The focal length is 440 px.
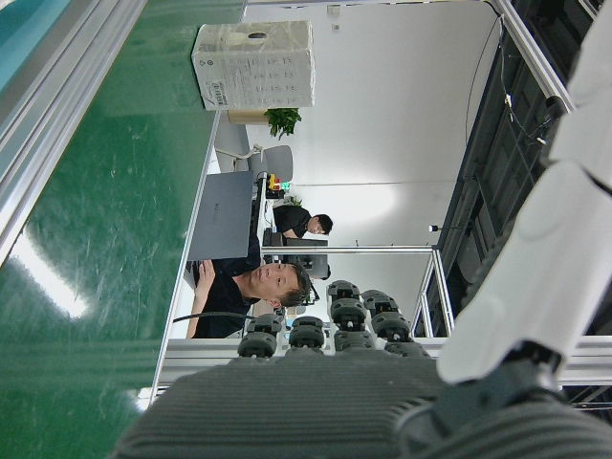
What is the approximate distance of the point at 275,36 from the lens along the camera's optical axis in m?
0.54

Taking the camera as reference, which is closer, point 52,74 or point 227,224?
point 52,74

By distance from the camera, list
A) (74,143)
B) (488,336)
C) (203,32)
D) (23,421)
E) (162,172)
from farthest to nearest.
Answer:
(203,32) → (162,172) → (74,143) → (23,421) → (488,336)

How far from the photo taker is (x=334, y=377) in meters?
0.09

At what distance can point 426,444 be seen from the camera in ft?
0.24

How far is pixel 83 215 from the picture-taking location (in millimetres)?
300

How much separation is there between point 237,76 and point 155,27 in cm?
11.7

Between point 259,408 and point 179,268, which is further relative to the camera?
point 179,268

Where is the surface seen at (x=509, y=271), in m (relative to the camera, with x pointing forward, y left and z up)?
(0.080, -0.036, -0.007)

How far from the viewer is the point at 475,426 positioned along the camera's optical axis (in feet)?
0.23

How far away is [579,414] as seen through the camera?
6.9 centimetres

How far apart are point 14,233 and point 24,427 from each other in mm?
104

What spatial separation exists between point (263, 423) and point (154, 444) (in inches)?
0.77

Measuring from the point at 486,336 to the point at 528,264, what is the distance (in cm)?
1.5

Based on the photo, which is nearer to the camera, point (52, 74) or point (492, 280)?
point (492, 280)

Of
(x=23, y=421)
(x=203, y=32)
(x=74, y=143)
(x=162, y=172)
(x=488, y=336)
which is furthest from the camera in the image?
(x=203, y=32)

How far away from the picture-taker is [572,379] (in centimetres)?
55.5

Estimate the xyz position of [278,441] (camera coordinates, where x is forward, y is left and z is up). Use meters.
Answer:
(0.079, 0.005, -0.037)

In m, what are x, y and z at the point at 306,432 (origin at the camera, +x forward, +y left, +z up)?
(0.080, 0.000, -0.036)

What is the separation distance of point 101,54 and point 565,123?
35.3 centimetres

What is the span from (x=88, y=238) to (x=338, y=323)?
7.54 inches

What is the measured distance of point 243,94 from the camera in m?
0.56

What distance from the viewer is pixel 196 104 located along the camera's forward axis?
565 millimetres
